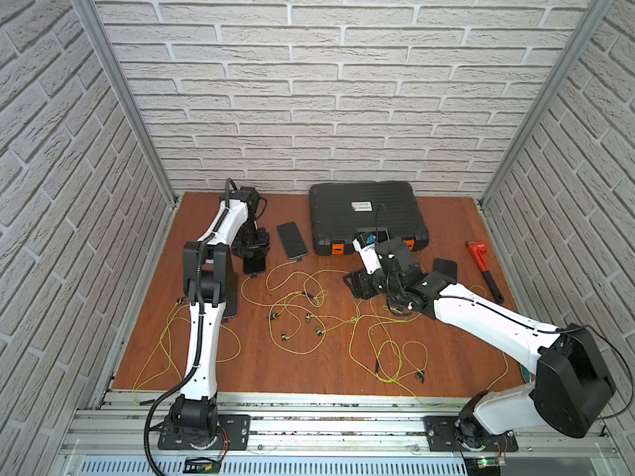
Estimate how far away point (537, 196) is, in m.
0.99
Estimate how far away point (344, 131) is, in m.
1.06
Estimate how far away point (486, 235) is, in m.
1.15
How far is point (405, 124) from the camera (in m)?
1.04
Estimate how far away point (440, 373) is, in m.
0.85
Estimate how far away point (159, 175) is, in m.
1.15
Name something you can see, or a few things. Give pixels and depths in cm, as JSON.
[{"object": "red pipe wrench", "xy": [478, 248], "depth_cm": 107.7}, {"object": "black plastic tool case", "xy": [392, 210], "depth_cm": 111.0}]
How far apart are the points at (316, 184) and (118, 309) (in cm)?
74.9
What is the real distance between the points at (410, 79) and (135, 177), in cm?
87.3
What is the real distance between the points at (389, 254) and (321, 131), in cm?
56.3
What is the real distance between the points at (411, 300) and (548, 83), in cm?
77.0
